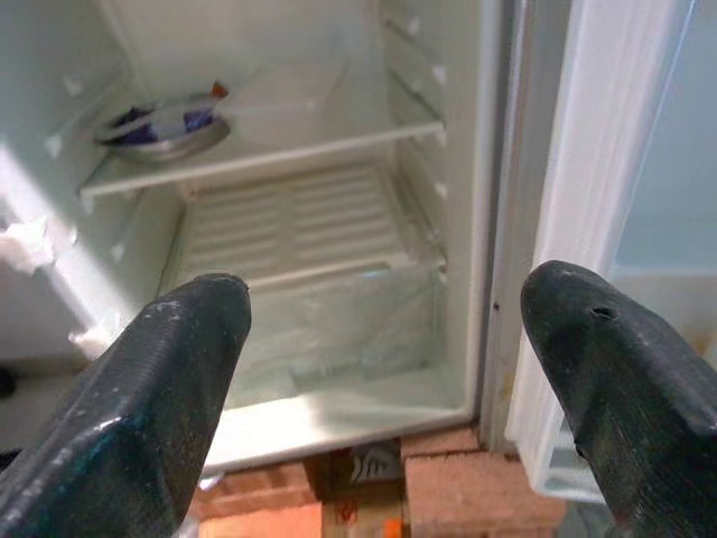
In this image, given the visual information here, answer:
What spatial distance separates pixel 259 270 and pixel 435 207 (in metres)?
0.229

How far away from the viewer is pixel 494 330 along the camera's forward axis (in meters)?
0.469

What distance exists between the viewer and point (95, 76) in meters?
0.526

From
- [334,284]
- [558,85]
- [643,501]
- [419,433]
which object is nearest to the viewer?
[643,501]

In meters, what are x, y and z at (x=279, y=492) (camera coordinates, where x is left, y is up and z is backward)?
(0.126, -0.340, -0.700)

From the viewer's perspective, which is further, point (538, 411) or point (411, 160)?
point (411, 160)

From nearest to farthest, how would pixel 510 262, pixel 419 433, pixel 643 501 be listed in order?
pixel 643 501 → pixel 510 262 → pixel 419 433

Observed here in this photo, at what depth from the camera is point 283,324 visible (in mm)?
603

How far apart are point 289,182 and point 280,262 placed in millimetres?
193

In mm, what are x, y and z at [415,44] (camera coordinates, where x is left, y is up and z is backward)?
(-59, 251, -493)

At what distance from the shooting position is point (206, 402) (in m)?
0.077

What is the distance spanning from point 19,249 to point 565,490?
22.94 inches

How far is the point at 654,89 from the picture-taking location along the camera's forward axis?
21.8 centimetres

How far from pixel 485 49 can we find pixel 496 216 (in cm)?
13.9

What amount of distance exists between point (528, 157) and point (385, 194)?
0.318m

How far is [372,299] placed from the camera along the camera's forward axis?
1.930 feet

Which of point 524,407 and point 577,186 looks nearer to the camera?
point 577,186

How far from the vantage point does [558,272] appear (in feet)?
0.297

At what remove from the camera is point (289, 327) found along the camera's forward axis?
0.608 metres

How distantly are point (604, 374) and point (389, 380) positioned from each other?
2.057 feet

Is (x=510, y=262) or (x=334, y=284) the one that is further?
(x=334, y=284)

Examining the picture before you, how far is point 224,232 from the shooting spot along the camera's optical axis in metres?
0.632

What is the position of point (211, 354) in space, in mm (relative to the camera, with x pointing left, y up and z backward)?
(26, -14, -78)
